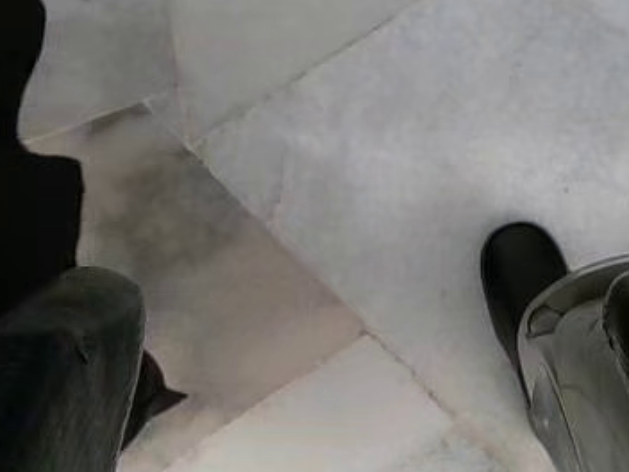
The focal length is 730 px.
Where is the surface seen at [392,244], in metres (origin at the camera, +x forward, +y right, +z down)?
(0.632, 0.067, 0.007)

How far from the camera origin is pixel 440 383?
625 mm

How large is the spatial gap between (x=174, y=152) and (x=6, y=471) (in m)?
0.627

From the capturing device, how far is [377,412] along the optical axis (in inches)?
25.08

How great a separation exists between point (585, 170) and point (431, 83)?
148 millimetres

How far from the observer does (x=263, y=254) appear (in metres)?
0.655

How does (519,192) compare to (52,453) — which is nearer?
(52,453)

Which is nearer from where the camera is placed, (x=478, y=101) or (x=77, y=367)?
(x=77, y=367)

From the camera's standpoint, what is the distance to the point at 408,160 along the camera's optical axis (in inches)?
24.75

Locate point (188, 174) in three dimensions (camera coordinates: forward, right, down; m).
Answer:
(0.668, -0.113, -0.055)

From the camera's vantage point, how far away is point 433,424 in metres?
0.627

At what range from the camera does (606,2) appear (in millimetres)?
598

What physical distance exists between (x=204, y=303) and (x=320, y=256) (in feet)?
0.381

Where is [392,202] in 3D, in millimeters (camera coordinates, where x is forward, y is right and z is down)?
(632, 67, -28)

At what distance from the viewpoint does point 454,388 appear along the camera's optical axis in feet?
2.043

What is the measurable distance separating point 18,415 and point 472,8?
612mm

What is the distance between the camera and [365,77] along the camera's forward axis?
0.634m

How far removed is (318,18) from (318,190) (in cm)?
14.9

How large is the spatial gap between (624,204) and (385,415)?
0.883 feet

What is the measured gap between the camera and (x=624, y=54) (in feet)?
1.960
